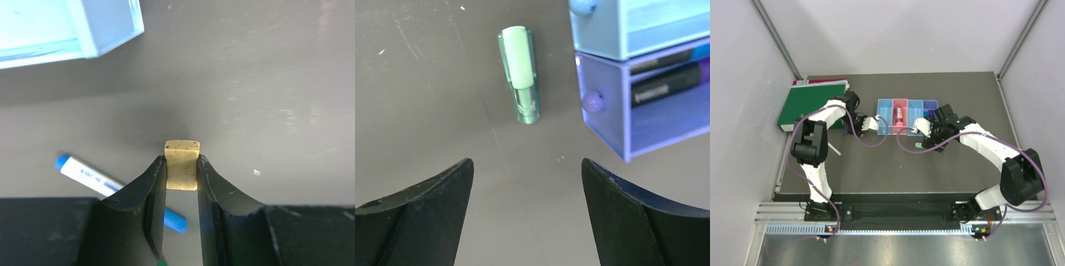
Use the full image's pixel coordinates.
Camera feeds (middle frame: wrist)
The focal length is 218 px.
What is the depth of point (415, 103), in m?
0.189
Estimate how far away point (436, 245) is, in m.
0.092
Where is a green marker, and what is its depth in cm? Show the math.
Position in the image: (518, 61)
Edge pixels: (513, 27), (529, 124)
Span in pixels = √((529 − 513)² + (124 − 27)²) = 98 px
True span ≈ 8.5 cm
Distance = focal length × true span / span in pixels = 218 × 8.5 / 98 = 18.9 cm
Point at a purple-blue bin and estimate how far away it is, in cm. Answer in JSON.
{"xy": [607, 125], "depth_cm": 17.7}
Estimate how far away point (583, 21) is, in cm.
16.6
